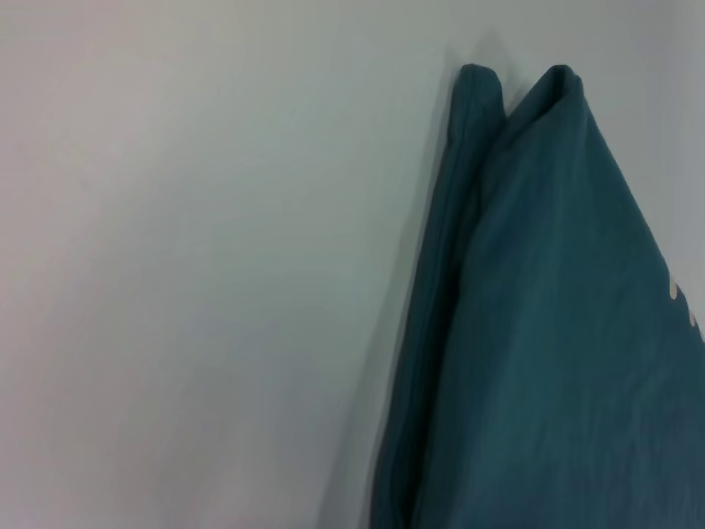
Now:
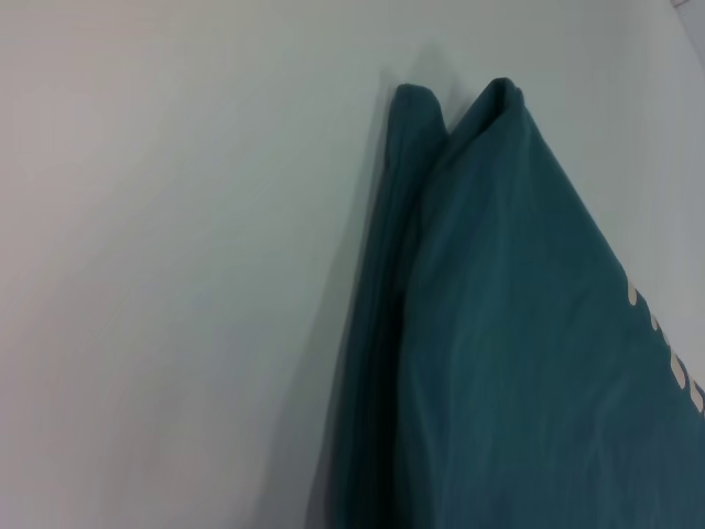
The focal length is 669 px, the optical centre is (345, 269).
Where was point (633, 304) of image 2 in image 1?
[674, 298]
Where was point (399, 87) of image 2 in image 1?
[463, 67]
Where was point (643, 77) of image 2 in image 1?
[685, 80]
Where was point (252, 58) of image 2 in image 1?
[333, 30]
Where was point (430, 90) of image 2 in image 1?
[493, 71]
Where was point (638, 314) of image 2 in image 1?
[678, 309]
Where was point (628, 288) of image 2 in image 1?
[669, 282]
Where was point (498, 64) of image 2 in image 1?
[552, 54]
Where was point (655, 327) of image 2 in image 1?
[693, 323]
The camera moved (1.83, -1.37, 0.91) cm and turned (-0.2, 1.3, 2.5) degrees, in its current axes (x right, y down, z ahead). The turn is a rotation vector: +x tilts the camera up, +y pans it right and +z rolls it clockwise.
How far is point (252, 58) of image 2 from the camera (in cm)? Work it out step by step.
Same point in image 1: (333, 30)
Lens distortion: small
Without the rotation = (333, 30) rotated by (0.2, -1.3, -2.5) degrees = (307, 28)
Parallax in x = 307 - 252 = 55 px
Pixels from centre = 307 - 345 = -38 px
Depth = (focal length * move right - pixels from centre * move ahead) / parallax = (669 * 1.83 - (-38) * 0.91) / 55 = (1224.27 - (-34.58)) / 55 = 1258.85 / 55 = 22.9 cm
